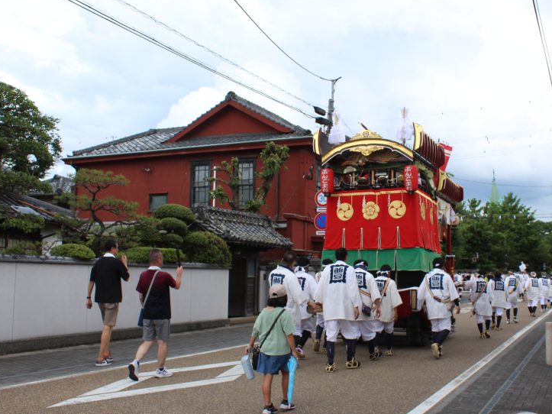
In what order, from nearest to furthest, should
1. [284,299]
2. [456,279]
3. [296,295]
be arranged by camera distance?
[284,299] < [296,295] < [456,279]

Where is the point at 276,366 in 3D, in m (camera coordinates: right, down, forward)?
(0.01, 1.73, 6.65)

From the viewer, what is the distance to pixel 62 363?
34.3ft

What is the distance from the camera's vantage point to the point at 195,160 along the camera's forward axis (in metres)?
28.4

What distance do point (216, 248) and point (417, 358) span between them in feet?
28.5

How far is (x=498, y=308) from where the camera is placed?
713 inches

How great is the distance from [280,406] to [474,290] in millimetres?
10702

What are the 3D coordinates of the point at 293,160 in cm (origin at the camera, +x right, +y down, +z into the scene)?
(79, -204, 2672)

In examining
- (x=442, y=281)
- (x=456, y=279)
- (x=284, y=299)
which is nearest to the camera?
(x=284, y=299)

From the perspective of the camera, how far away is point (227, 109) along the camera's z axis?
96.3 feet

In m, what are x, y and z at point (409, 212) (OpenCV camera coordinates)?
(2.84, 0.12, 12.72)

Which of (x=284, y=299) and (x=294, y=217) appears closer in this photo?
(x=284, y=299)

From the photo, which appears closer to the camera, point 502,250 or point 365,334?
point 365,334

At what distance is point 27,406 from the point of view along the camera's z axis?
7045mm

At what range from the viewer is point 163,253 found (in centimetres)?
1665

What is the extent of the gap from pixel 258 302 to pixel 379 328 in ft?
35.7

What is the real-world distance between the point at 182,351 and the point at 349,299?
398 cm

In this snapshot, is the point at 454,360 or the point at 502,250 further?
the point at 502,250

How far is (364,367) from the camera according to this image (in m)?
10.3

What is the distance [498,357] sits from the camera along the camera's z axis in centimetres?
1154

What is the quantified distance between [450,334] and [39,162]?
443 inches

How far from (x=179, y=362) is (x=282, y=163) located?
14.2 meters

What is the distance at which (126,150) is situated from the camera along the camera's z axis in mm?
30486
